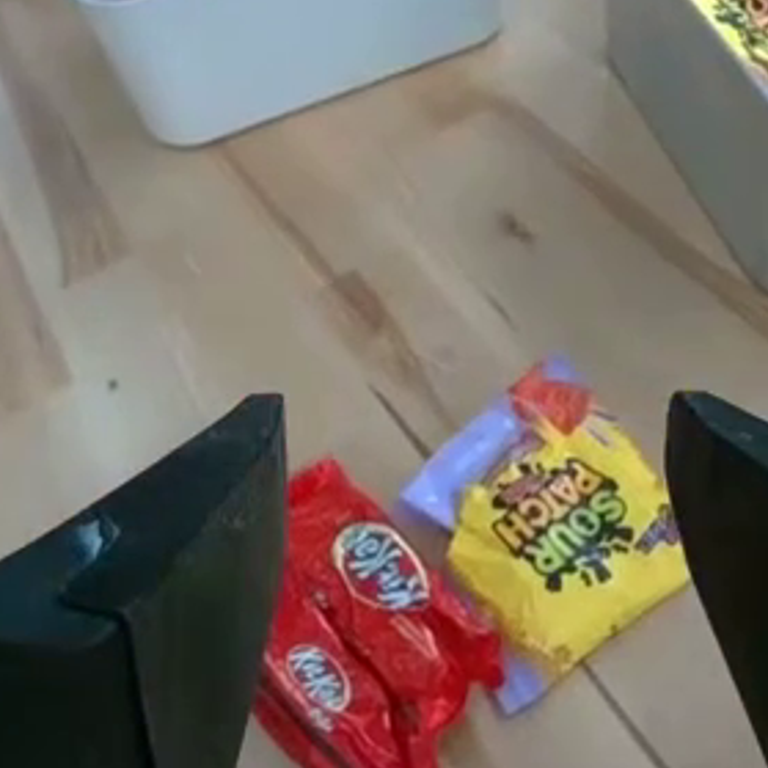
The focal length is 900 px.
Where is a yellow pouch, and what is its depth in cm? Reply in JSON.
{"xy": [565, 554], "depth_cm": 25.4}
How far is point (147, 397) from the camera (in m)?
0.319
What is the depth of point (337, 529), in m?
0.265
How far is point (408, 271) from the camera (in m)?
0.345
